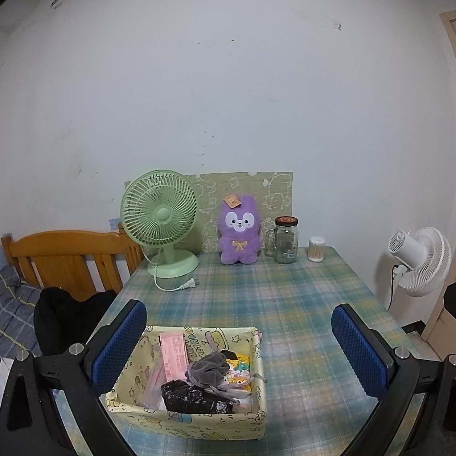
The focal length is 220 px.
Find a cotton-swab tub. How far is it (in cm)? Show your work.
Pixel: (316, 249)
Edges: (314, 262), (317, 236)
Span in the image = √((317 - 314)² + (262 - 236)²) = 26 px
True span ≈ 8.5 cm
Distance from the camera = focal length × true span / span in the image = 220 × 8.5 / 26 = 71.9 cm
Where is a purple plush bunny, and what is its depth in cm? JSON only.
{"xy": [239, 235], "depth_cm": 69.4}
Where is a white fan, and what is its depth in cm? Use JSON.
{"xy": [420, 260], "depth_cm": 63.5}
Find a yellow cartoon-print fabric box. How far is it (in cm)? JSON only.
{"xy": [195, 420], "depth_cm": 18.1}
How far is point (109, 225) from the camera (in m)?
0.762
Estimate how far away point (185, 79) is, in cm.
59.1
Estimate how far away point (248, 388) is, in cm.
26.5
